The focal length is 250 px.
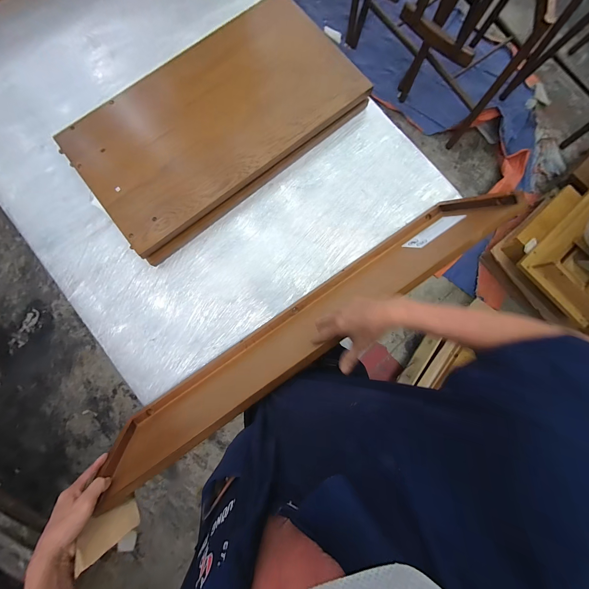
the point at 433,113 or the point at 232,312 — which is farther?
the point at 433,113

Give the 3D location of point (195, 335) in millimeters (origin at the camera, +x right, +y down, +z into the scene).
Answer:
(-255, 106, 648)

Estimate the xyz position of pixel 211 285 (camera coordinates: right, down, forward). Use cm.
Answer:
(-21.9, -2.3, 66.1)

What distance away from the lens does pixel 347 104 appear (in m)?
0.650

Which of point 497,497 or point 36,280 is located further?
point 36,280

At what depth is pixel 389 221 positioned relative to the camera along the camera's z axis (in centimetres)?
68.2

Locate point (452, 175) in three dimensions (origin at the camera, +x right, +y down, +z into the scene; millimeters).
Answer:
(951, -716, 1518)

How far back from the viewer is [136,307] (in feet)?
2.169

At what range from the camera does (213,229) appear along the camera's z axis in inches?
26.65

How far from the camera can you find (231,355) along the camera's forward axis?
23.79 inches

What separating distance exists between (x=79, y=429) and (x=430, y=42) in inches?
110.49

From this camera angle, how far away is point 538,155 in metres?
1.558

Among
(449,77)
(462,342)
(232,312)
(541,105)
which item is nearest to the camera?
(462,342)

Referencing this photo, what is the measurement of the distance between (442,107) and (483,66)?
1.129ft

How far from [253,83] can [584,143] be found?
2.017m

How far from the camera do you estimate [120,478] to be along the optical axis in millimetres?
454

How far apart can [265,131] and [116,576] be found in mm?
2210

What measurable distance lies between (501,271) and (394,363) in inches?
29.87

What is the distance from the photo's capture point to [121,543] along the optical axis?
1.365m

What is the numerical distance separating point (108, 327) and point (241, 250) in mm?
405

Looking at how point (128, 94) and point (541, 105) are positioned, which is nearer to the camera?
point (128, 94)

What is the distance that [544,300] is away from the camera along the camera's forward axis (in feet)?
4.134

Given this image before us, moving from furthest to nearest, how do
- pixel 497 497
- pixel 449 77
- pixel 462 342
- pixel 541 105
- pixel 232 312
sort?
pixel 541 105
pixel 449 77
pixel 232 312
pixel 462 342
pixel 497 497
